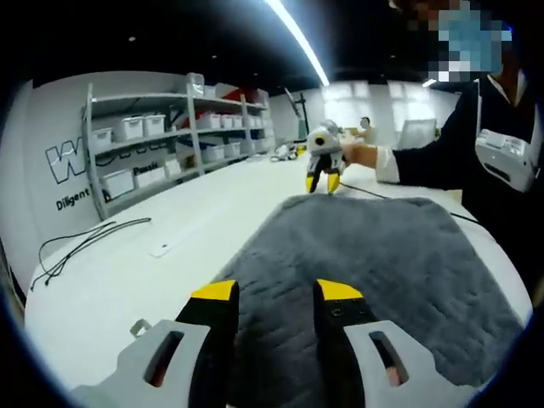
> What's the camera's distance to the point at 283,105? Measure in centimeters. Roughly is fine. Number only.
533
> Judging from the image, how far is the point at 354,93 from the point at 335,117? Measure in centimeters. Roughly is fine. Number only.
113
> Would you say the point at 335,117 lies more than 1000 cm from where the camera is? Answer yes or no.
No.
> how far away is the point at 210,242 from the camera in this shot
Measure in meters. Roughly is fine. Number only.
0.28
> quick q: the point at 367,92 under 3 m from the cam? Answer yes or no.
No.
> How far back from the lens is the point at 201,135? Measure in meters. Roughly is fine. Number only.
3.04
